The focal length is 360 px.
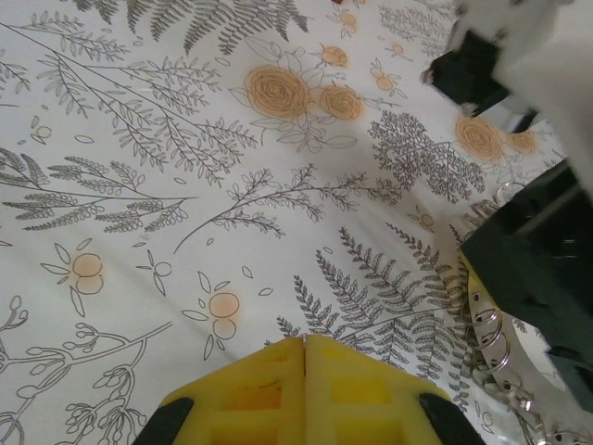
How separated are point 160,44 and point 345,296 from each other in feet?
0.564

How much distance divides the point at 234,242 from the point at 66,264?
0.069 m

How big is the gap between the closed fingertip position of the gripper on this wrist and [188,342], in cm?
7.3

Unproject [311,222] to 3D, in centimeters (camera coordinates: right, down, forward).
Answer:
(0.6, -0.1, 18.7)

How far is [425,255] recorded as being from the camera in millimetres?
201

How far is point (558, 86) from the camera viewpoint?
9.7cm

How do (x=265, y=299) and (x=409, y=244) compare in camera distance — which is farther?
(x=409, y=244)

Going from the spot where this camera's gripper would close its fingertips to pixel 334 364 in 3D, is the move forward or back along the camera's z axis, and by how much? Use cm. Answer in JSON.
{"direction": "back", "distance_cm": 1.9}

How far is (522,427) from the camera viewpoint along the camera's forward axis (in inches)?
6.96

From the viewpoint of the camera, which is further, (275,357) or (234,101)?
(234,101)

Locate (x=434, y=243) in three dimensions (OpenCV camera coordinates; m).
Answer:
(0.077, 0.012, 0.206)

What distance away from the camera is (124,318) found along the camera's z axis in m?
0.143

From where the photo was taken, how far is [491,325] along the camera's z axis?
19.4 centimetres

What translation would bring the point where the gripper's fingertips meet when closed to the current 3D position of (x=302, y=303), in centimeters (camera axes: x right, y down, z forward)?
(0.0, 0.3, 7.5)

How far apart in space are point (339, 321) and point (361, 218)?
5.8 centimetres

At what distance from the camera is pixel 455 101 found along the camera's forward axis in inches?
5.09

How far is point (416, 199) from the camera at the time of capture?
0.705 feet

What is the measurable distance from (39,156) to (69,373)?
0.094 meters

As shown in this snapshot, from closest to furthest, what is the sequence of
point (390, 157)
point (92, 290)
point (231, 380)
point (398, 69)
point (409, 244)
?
point (231, 380), point (92, 290), point (409, 244), point (390, 157), point (398, 69)

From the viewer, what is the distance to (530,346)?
0.648 ft

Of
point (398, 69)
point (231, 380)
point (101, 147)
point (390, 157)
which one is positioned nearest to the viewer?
point (231, 380)

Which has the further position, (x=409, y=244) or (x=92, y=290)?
(x=409, y=244)

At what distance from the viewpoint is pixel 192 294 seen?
6.11 inches

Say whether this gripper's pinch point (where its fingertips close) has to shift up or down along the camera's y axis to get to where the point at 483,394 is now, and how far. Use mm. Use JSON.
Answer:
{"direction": "down", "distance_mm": 51}

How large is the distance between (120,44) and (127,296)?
0.456ft

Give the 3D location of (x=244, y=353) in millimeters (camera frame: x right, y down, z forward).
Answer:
(-23, 55, 152)

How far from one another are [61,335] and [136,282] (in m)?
0.032
